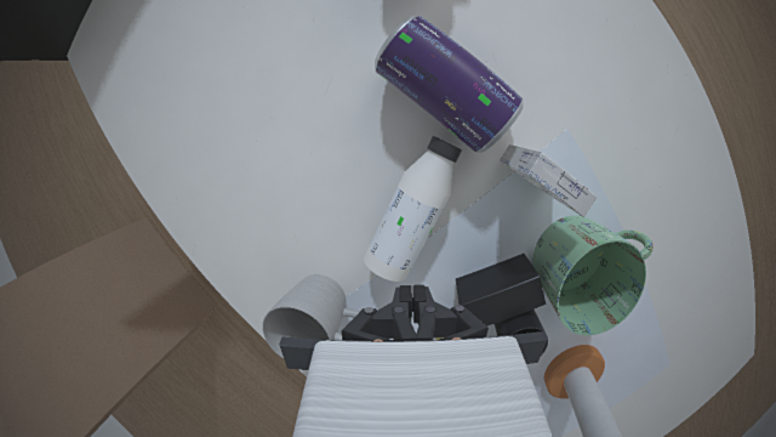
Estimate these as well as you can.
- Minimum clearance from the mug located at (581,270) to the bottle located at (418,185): 0.11 m
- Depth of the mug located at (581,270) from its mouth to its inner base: 0.09 m
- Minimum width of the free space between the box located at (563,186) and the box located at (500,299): 0.07 m
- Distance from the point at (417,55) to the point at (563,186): 0.15 m
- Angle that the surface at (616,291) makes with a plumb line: 1 deg
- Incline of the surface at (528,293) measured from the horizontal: 0 deg
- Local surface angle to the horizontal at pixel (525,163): 90 deg
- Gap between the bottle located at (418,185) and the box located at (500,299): 0.05 m
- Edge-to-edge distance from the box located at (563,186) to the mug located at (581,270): 0.03 m
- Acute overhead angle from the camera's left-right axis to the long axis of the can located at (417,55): 38 deg
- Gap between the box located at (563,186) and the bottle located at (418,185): 0.04 m
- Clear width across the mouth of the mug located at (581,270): 0.09 m
